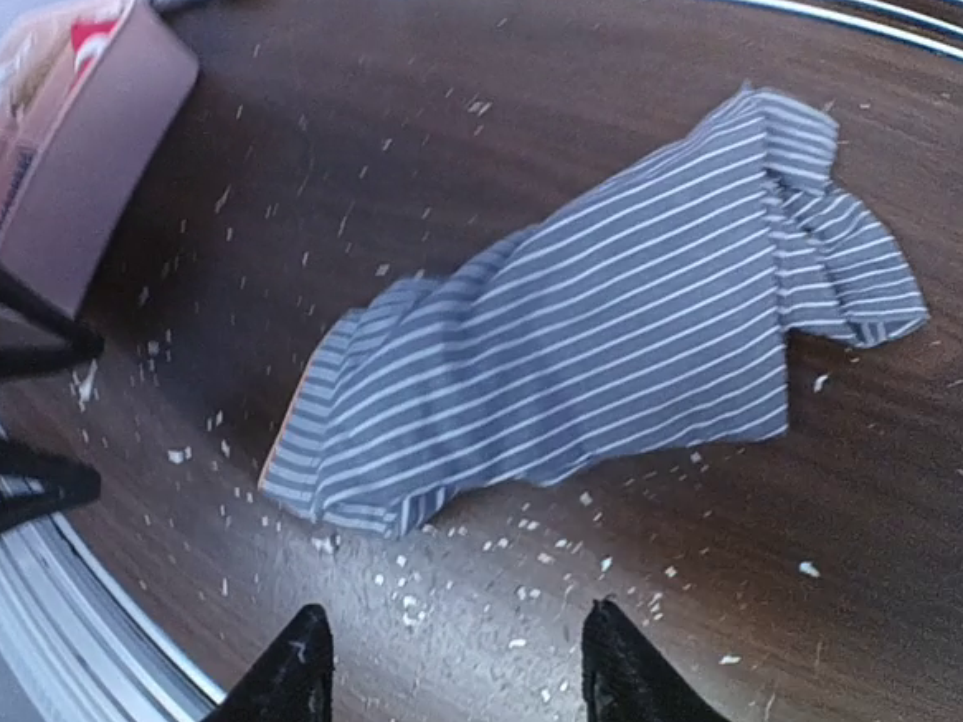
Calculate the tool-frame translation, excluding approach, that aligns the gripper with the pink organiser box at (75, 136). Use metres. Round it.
left by 0.23 m and up by 0.09 m

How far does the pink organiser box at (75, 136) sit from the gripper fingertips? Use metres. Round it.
0.34 m

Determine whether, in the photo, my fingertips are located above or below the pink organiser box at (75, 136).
below

